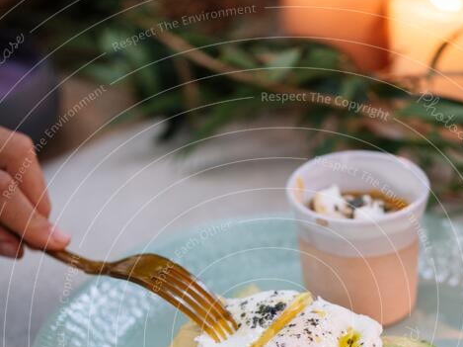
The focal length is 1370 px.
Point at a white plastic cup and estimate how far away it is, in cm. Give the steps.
Location: (361, 243)
Edges: (347, 150), (383, 324)
Span in pixels = √((383 - 347)² + (324 - 150)²) = 178 px
Physical span ≈ 9.1 cm
Depth = focal length · physical span / span in pixels = 1370 · 9.1 / 178 = 70.0 cm
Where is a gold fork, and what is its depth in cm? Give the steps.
Location: (162, 286)
Edges: (45, 250), (235, 321)
Span in pixels = √((235 - 45)² + (321 - 250)²) = 203 px
Physical span ≈ 10.1 cm
Depth = focal length · physical span / span in pixels = 1370 · 10.1 / 203 = 68.2 cm
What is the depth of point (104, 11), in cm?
105.1
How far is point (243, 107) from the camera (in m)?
0.908
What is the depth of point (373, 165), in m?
0.724
